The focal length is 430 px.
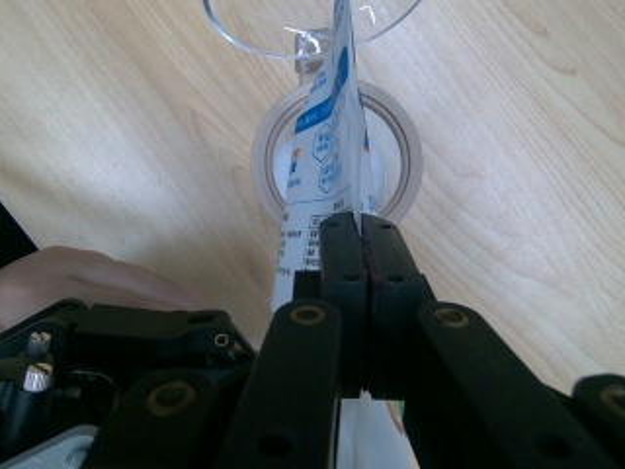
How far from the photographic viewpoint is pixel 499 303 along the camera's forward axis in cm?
29.0

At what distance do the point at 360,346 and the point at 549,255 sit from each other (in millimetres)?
257

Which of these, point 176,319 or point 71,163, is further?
point 71,163

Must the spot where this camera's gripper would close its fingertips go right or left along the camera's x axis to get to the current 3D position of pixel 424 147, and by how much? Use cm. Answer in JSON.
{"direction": "right", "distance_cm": 6.6}

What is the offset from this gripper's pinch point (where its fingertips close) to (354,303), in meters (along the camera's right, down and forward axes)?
(-0.003, 0.007, -0.029)

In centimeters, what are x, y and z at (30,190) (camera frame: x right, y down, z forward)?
(-19.0, -3.0, 28.7)

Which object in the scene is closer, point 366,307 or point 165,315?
point 366,307

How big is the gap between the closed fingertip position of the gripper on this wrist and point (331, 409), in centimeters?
6.1

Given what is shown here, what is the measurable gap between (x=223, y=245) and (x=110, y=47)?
0.152 m

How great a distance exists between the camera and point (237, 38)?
28.4 centimetres

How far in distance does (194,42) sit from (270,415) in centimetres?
28.6

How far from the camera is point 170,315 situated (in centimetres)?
14.9

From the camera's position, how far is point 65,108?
28.5 centimetres

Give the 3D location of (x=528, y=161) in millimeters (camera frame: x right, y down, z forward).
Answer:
(148, -50, 287)

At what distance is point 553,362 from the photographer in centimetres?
29.2

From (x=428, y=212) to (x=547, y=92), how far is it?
0.115m

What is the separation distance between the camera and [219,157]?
0.940ft

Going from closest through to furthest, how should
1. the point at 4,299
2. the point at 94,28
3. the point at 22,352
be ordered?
the point at 22,352 < the point at 4,299 < the point at 94,28

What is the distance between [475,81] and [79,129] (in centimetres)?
26.9

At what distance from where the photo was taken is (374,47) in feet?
0.934

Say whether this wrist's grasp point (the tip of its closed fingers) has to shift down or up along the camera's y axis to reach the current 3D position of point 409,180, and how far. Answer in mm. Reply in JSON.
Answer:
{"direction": "up", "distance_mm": 31}

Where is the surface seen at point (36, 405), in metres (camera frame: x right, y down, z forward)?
(-0.069, 0.043, 0.107)

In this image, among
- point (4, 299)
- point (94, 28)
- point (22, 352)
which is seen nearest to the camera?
point (22, 352)

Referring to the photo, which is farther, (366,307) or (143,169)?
(143,169)

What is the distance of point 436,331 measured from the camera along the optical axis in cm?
7.1

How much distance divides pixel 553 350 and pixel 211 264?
9.60 inches

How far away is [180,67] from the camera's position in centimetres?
28.5
